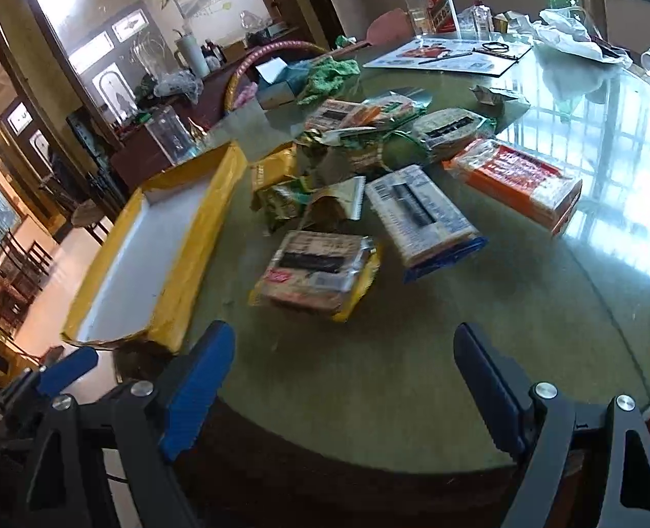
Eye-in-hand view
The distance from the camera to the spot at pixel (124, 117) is 121.8 cm.
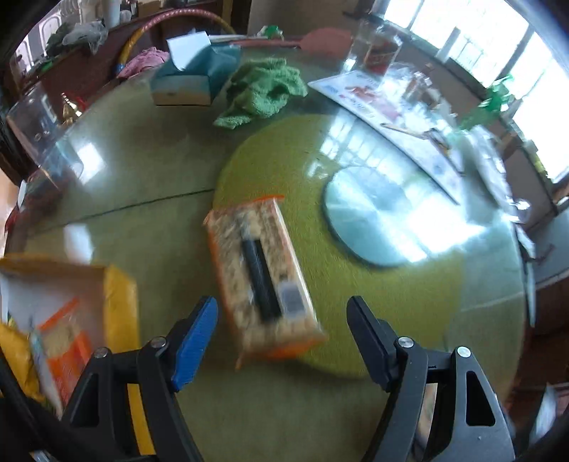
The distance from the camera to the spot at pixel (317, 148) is 24.1 cm.
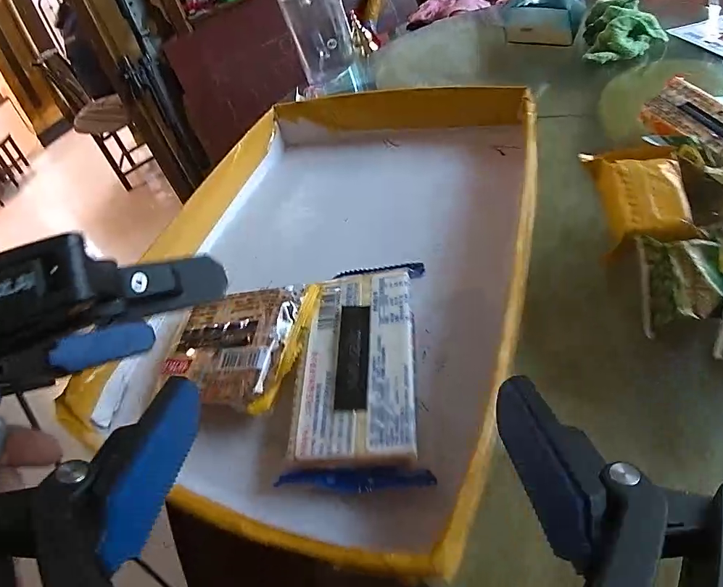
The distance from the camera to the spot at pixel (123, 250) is 190.5 cm.
